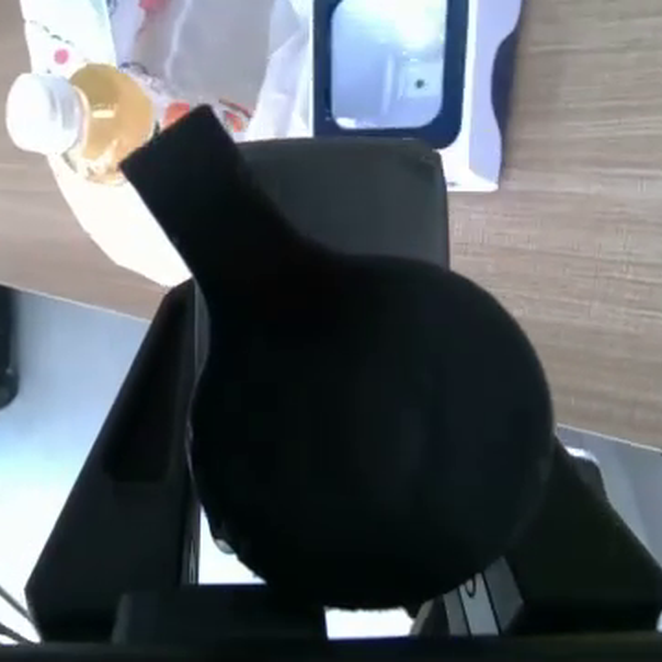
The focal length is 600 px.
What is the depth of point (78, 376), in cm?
181.9
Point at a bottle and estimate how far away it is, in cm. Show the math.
Position in the image: (87, 116)
Edge pixels: (72, 168), (119, 70)
Size in the image = sqrt((119 - 72)**2 + (168 - 70)**2) = 109 px
Real size ~ 6.2 cm
Distance = focal length * real size / size in the image = 600 * 6.2 / 109 = 34.1 cm
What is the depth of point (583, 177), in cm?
30.4
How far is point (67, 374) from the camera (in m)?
1.851
